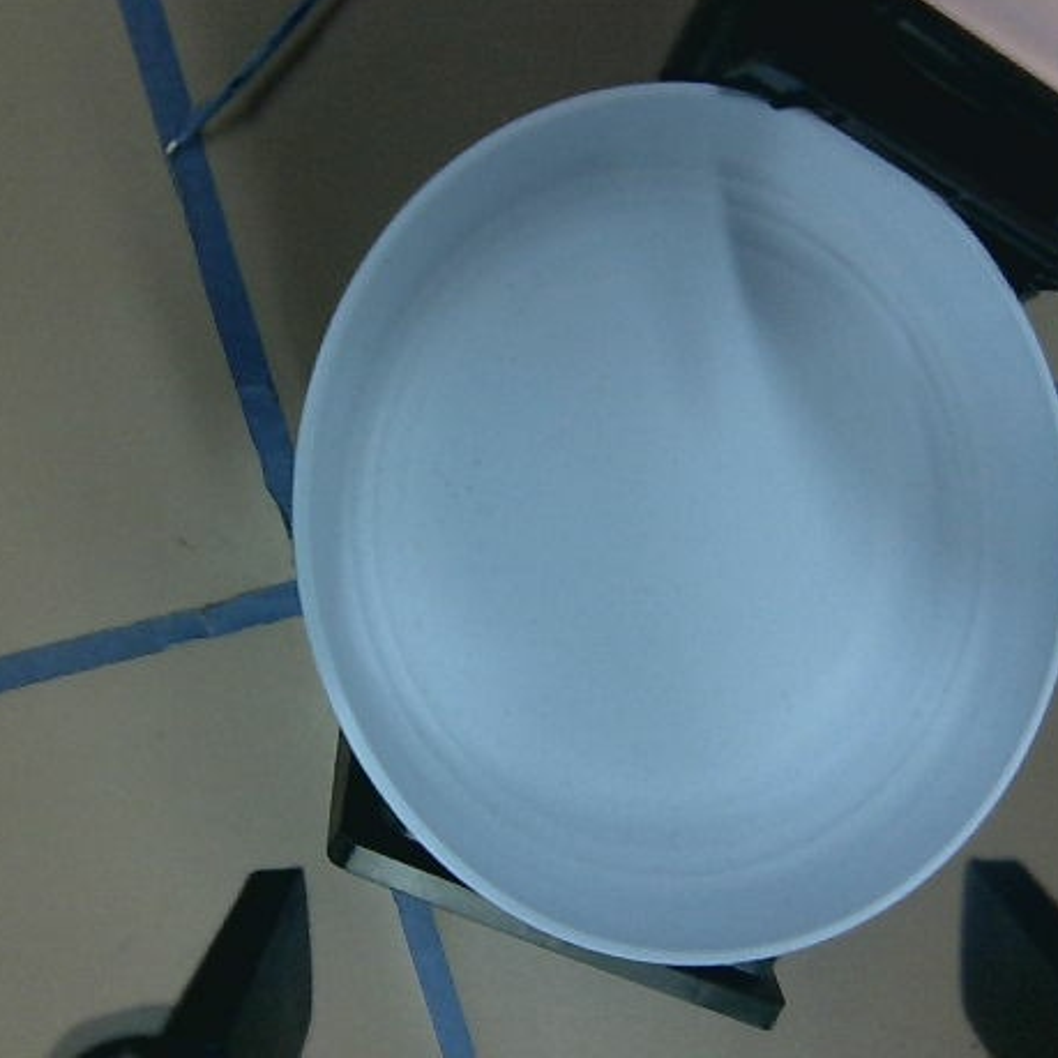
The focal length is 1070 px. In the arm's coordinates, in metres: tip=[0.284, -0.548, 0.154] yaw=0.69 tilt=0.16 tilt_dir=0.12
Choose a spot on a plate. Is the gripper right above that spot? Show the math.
Plate: pixel (688, 487)
Spot straight below the gripper: (534, 646)
Error right in the image ≈ 0.042 m
Error up in the image ≈ 0.038 m
Image right, in the arm's axes = (cos(yaw), sin(yaw)) = (cos(0.69), sin(0.69)) = (0.771, 0.637)
Image up, in the arm's axes = (-sin(yaw), cos(yaw)) = (-0.637, 0.771)
Move = error right * image right + error up * image up = 0.042 * (0.771, 0.637) + 0.038 * (-0.637, 0.771) = (0.008, 0.056) m
New position = tip + move = (0.284, -0.548) + (0.008, 0.056) = (0.292, -0.492) m
Distance to move = sqrt(0.008^2 + 0.056^2) = 0.057 m
Lined up (within 0.02 m)? 0.057 >= 0.02, so no
